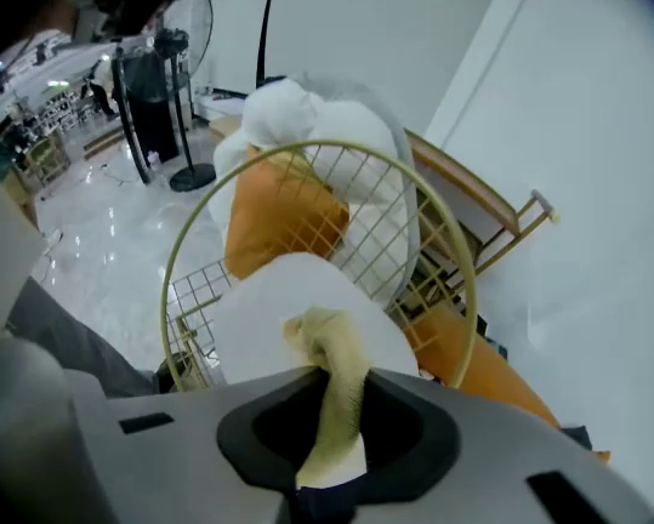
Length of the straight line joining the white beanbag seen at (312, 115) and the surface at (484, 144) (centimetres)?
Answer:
74.0
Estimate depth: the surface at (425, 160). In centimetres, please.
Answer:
55.0
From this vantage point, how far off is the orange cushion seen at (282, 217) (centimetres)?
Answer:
55.5
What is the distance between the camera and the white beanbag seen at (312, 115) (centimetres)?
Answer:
40.7
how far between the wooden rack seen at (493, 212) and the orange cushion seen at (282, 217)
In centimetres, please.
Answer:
68.0
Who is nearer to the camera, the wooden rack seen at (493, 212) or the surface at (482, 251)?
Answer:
wooden rack seen at (493, 212)
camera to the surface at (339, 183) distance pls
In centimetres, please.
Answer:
47.8
